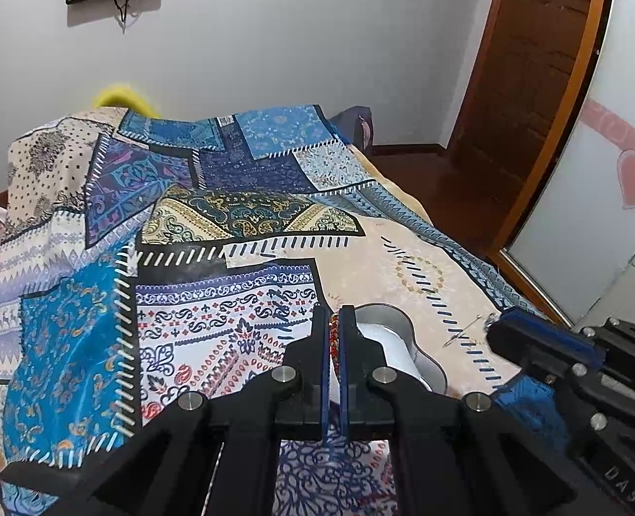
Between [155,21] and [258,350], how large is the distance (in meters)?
1.31

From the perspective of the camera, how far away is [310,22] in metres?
1.08

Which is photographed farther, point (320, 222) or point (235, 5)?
point (235, 5)

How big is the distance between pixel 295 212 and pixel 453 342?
21.5 centimetres

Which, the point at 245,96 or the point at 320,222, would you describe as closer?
the point at 320,222

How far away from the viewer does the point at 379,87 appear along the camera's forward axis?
4.888ft

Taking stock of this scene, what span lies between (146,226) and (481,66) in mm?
2120

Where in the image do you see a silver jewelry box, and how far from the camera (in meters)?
[407,335], 0.218 meters

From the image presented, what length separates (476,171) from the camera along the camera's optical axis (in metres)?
1.79

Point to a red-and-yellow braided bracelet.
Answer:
(334, 337)

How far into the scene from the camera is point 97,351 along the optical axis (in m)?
0.18

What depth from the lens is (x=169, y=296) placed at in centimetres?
23.6

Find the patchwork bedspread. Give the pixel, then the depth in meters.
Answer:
[245,217], 0.305 meters

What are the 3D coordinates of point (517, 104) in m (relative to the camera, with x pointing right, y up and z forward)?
(1.194, 0.911, 1.339)

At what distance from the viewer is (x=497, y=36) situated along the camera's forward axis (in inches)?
49.48

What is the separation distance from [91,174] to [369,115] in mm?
1275

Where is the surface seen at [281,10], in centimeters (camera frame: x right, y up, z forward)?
(-17.8, 107.4, 98.5)

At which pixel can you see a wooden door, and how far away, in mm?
(530, 70), 1168 mm

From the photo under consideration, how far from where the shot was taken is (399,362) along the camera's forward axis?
8.19 inches

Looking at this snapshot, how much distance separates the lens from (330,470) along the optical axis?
0.530ft

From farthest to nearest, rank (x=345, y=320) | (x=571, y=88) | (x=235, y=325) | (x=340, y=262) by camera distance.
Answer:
(x=571, y=88) → (x=340, y=262) → (x=235, y=325) → (x=345, y=320)
